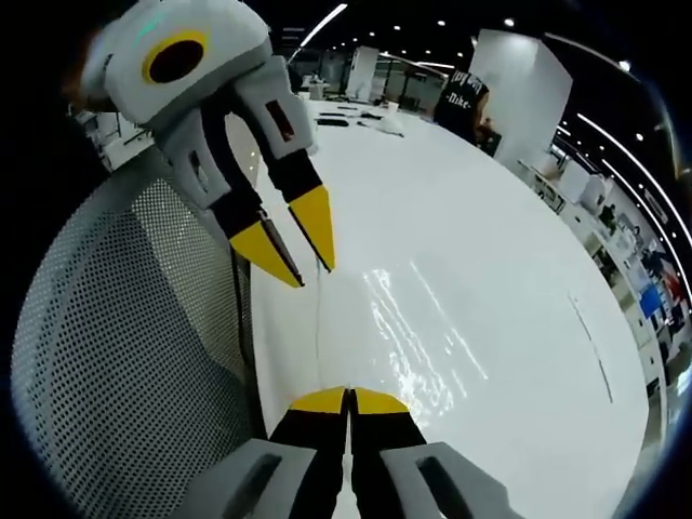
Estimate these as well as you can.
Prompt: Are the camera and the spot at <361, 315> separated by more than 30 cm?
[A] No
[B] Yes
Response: [A] No

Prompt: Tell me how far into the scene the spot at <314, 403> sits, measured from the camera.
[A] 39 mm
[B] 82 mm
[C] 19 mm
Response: [B] 82 mm

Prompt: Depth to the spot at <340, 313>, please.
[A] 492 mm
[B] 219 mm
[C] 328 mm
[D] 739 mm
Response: [B] 219 mm

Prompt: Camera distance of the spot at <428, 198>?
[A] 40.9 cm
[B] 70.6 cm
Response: [A] 40.9 cm

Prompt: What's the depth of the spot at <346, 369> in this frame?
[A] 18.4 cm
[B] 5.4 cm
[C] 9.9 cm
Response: [A] 18.4 cm

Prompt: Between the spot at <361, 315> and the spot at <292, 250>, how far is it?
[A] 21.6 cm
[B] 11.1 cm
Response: [B] 11.1 cm

